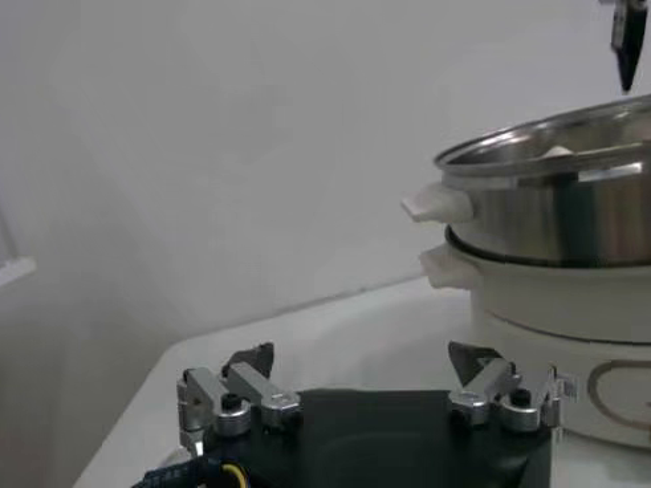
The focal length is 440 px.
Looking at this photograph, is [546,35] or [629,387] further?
[546,35]

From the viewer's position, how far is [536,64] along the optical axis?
65.2 cm

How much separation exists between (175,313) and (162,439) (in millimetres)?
288

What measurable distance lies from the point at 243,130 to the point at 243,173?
0.209 feet

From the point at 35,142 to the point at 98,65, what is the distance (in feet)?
0.49

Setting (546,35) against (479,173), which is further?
(546,35)

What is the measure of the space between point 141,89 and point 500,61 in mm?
536

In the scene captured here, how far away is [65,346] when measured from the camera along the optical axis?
74.8 centimetres

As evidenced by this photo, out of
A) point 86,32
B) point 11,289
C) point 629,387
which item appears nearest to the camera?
point 629,387

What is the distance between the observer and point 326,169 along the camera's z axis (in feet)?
2.25

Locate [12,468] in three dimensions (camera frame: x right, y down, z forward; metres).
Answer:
(-0.577, 0.414, 0.811)

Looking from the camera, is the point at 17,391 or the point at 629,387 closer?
the point at 629,387

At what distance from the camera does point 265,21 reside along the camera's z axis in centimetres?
62.6

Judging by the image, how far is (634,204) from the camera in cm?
23.7

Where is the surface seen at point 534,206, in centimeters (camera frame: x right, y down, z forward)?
(13.3, -2.4, 27.2)

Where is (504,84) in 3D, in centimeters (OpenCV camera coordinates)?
(27.5, -24.5, 65.8)

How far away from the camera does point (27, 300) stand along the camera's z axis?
0.72 meters

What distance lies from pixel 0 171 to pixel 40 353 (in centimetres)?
30.6

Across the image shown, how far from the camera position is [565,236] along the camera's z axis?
0.869 feet

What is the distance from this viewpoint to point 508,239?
301 millimetres

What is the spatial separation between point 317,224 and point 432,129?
23.5 centimetres

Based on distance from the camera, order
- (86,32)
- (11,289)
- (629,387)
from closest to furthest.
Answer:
(629,387) → (86,32) → (11,289)

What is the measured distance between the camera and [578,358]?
28.9 centimetres
